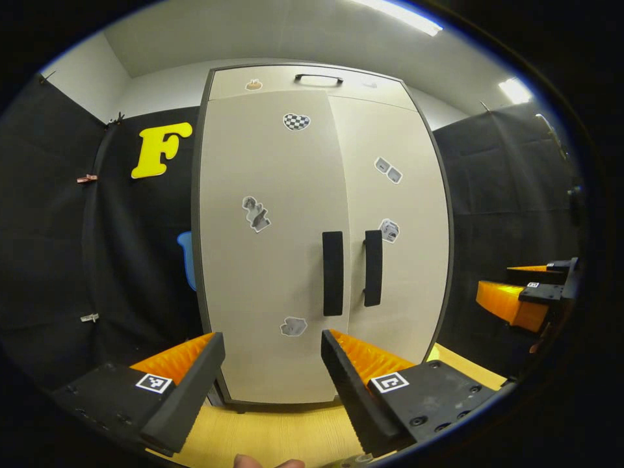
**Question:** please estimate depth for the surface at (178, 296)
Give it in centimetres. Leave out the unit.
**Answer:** 67.2

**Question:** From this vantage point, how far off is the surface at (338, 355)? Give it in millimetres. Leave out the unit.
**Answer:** 107

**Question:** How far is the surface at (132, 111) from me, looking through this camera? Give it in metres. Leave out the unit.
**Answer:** 0.611

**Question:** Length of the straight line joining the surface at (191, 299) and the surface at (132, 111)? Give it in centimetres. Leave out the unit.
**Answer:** 119.4

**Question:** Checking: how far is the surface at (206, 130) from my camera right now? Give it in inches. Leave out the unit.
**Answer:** 11.2

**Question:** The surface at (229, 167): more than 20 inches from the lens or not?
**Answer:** No.

